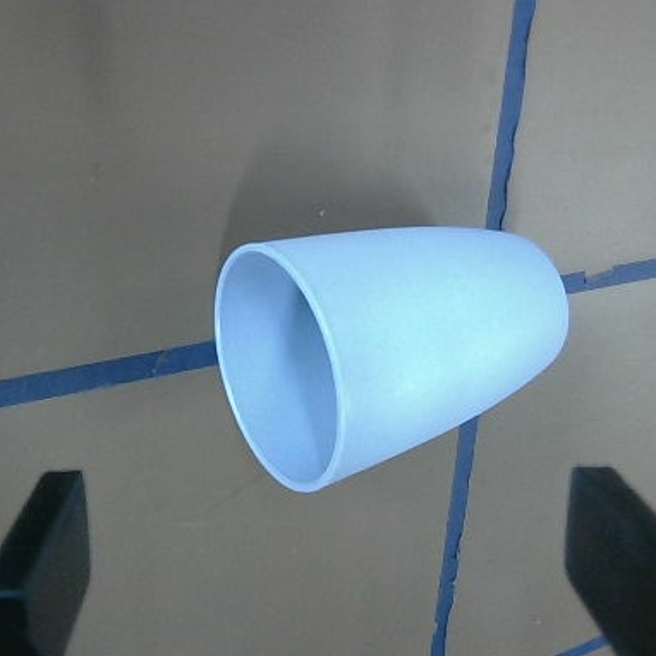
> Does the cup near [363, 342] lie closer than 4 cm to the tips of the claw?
nope
